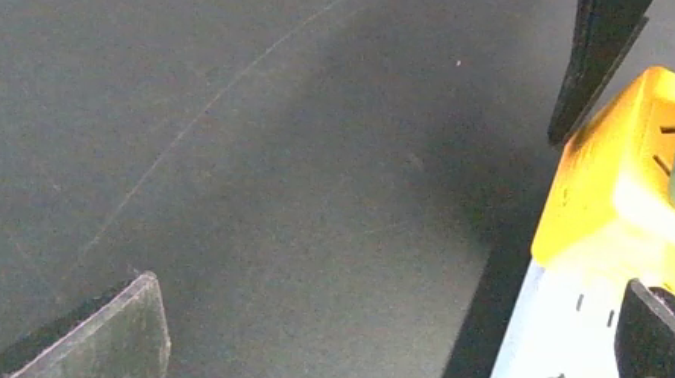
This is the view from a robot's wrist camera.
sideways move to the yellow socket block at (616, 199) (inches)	right by 2.5
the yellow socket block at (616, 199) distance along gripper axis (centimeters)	7.4
